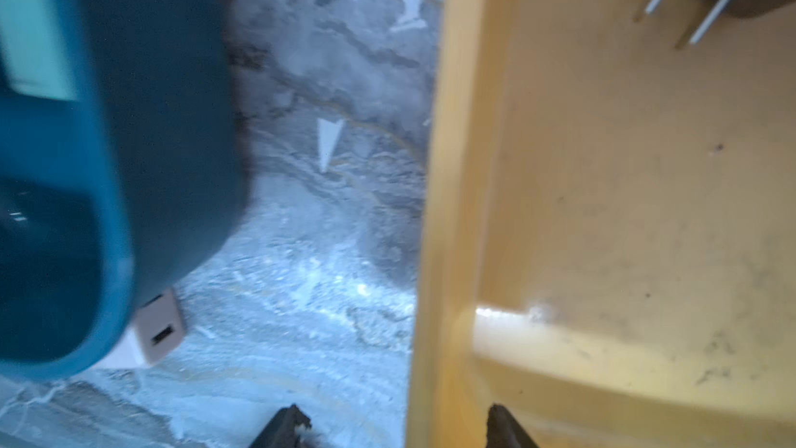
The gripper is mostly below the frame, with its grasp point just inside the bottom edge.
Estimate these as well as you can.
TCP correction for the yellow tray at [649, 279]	Right: 8.8 cm, up: 2.6 cm
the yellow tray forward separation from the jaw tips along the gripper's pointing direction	3.5 cm
